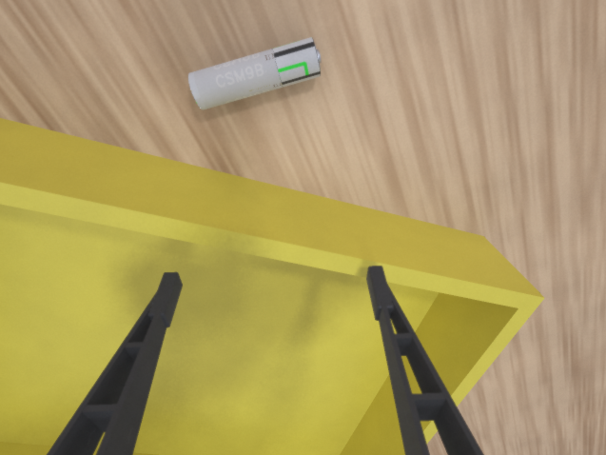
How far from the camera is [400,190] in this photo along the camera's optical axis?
0.175 m

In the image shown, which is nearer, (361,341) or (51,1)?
(51,1)

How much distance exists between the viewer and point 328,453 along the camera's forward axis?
0.288 m

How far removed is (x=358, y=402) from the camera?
10.06 inches

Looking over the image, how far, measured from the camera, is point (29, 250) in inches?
6.89

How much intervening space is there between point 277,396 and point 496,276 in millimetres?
170

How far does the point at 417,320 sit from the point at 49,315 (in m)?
0.215

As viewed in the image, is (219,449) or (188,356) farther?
(219,449)

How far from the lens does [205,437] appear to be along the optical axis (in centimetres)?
26.5

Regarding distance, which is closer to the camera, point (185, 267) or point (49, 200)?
point (49, 200)

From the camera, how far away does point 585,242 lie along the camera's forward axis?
0.654 feet

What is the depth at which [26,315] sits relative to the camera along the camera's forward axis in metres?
0.195

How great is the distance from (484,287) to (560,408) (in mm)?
230

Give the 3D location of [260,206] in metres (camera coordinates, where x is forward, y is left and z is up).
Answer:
(0.145, 0.018, 0.009)

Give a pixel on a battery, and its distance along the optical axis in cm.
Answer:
(255,73), 13.1 cm

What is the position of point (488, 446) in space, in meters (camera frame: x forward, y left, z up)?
(0.305, -0.163, -0.193)

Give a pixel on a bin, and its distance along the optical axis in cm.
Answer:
(235, 311), 20.4 cm

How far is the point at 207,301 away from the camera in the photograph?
0.199 meters

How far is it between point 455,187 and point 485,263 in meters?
0.041
